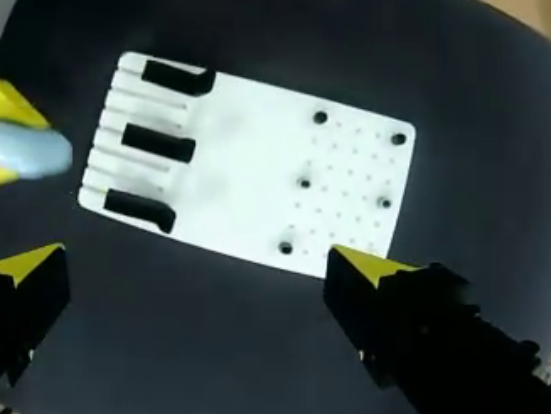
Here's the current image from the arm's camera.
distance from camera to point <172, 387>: 33.3 centimeters
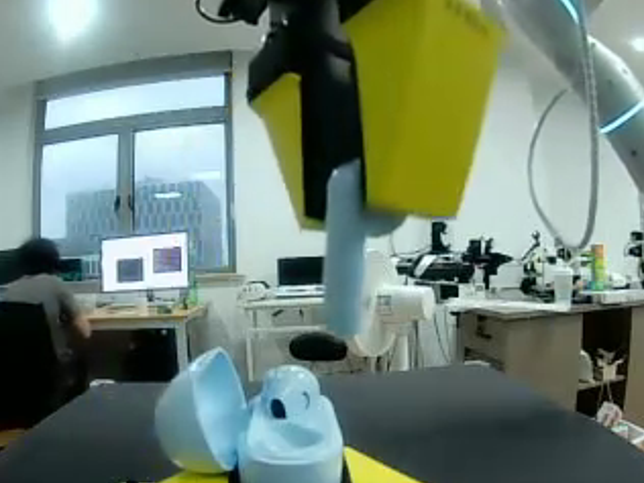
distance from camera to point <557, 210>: 283.1 centimeters
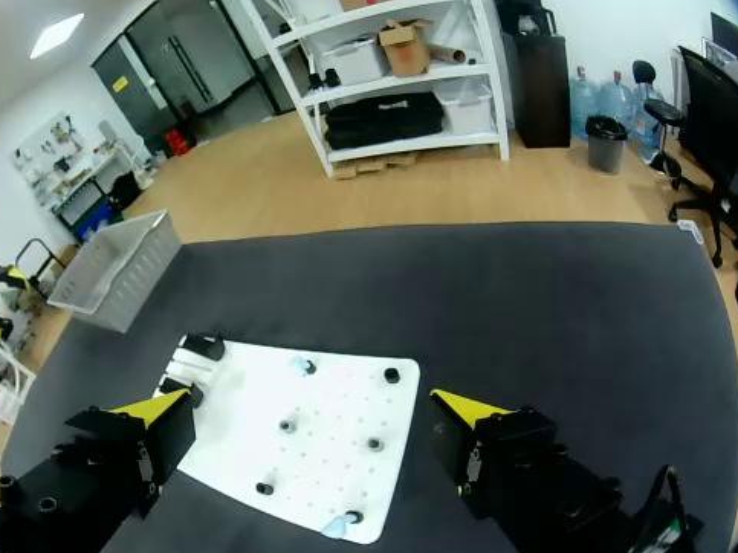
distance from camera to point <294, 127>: 304.2 centimeters
